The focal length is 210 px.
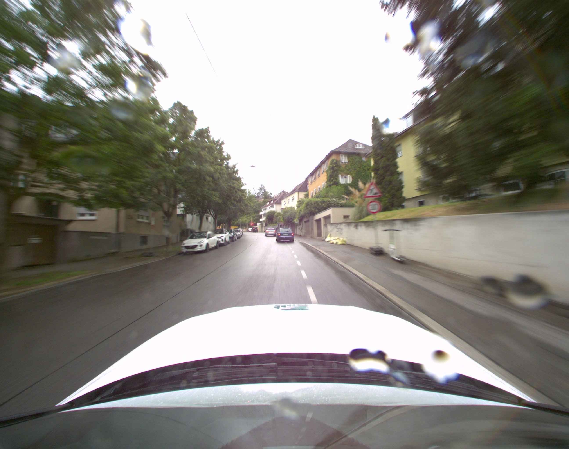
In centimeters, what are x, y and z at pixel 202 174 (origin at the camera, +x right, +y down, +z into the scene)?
(-566, -317, 1411)

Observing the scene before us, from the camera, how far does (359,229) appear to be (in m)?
12.6

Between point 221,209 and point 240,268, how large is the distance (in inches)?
968

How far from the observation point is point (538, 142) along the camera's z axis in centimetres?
470

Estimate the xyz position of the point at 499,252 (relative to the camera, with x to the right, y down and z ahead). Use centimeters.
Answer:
(440, 61, 444)

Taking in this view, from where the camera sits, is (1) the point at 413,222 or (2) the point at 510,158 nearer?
(2) the point at 510,158

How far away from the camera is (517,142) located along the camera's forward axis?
443 centimetres

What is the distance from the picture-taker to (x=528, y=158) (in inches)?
156

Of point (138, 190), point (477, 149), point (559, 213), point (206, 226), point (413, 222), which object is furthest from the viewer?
point (206, 226)

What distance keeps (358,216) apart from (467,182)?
1334 centimetres

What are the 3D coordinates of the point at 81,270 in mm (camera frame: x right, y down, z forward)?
(-8797, 2006, 9056)

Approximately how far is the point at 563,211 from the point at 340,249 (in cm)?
866

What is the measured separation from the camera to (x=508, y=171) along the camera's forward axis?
4.43m

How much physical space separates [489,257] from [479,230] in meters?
0.62

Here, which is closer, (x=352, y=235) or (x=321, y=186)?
(x=352, y=235)

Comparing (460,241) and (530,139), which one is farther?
(460,241)

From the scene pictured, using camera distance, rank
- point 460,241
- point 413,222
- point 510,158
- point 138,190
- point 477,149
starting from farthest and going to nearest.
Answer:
point 138,190 > point 413,222 > point 460,241 > point 477,149 > point 510,158

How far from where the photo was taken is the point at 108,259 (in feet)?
40.3

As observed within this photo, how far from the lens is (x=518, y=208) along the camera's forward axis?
4001 mm

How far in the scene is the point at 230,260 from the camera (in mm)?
9483

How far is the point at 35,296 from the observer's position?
6.05m

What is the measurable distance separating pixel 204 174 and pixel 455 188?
1327 cm

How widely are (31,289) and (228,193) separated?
18.1m
